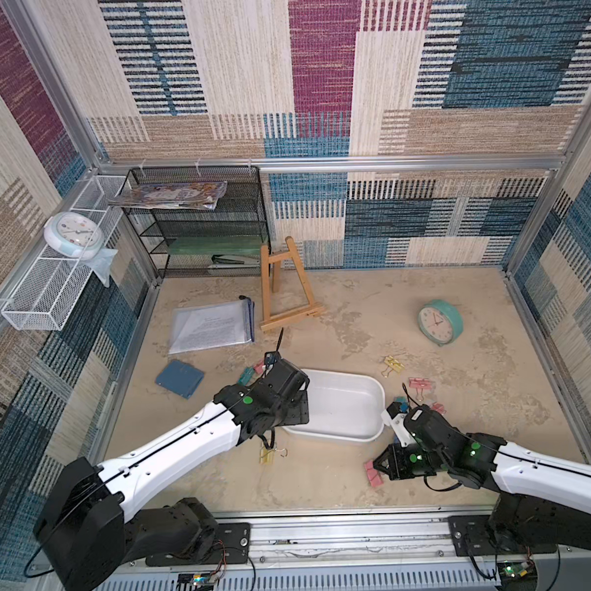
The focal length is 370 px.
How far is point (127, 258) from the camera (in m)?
1.12
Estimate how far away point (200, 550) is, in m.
0.65
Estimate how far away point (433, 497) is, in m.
0.81
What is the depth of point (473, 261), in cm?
125.2
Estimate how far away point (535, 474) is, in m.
0.54
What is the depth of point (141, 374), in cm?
99.8
